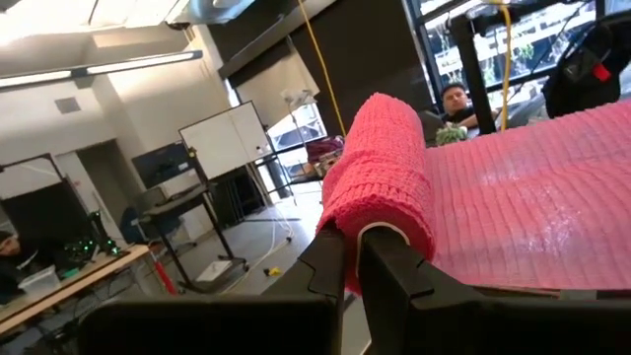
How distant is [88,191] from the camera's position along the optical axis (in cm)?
416.2

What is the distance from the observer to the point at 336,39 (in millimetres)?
3692

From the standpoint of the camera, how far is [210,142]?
450.7 cm

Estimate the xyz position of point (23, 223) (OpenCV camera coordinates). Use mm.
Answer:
(-2495, 359, 2657)

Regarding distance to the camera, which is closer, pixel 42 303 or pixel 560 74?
pixel 560 74

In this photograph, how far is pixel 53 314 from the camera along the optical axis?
8.414 feet

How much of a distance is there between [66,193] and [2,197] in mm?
421

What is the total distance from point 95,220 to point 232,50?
2.993 metres

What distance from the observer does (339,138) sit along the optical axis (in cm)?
299.7

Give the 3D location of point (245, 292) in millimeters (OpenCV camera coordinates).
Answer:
(-723, 1097, 3123)

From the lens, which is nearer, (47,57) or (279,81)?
(47,57)

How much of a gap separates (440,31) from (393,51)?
1.581 feet

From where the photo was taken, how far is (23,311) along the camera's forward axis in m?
2.173

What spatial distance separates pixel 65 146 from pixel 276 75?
2926 mm

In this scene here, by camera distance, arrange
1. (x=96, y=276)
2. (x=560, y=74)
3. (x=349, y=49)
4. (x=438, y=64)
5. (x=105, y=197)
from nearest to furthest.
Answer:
1. (x=560, y=74)
2. (x=96, y=276)
3. (x=438, y=64)
4. (x=349, y=49)
5. (x=105, y=197)

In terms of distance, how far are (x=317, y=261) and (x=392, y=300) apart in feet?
0.059

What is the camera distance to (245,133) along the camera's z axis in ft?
15.768

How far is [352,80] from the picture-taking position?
3730 millimetres

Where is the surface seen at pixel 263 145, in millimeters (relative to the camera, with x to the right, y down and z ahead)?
(-855, -554, 4981)

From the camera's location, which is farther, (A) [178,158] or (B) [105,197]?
(B) [105,197]

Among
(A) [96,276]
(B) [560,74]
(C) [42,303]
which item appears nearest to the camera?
(B) [560,74]

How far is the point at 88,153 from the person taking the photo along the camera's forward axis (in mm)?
4209

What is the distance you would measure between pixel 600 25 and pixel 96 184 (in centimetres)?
508.3
